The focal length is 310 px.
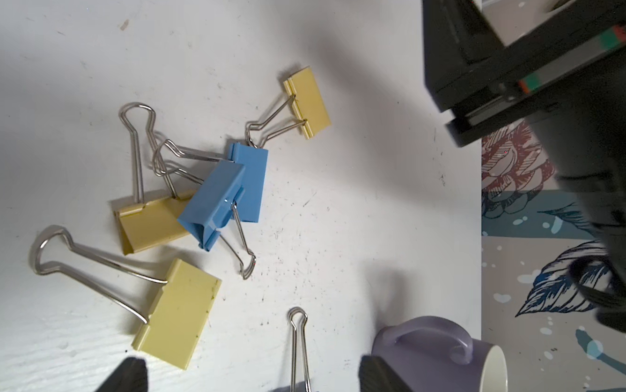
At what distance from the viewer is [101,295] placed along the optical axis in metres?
0.16

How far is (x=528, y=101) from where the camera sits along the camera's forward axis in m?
0.15

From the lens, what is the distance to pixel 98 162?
15.6 cm

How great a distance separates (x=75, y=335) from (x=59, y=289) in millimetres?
25

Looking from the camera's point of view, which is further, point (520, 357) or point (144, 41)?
point (520, 357)

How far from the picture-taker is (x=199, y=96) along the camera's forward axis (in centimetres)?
20.7

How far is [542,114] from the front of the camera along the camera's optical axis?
6.34 inches

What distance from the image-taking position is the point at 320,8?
31.3cm

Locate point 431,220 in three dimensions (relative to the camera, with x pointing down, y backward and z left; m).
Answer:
(0.033, -0.500, -0.165)

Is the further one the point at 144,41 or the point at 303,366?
the point at 303,366

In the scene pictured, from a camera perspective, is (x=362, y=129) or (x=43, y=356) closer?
(x=43, y=356)

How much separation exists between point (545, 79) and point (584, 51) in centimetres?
1.3

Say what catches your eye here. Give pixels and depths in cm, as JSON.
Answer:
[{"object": "small yellow clip", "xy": [309, 103], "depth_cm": 27.2}]

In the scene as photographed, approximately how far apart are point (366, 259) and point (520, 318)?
49.2cm

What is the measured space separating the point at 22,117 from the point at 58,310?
0.09 metres

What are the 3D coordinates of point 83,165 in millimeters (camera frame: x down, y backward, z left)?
(-15, -150, 124)

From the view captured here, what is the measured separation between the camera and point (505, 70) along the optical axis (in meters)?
0.15

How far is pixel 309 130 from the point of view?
27.5 centimetres
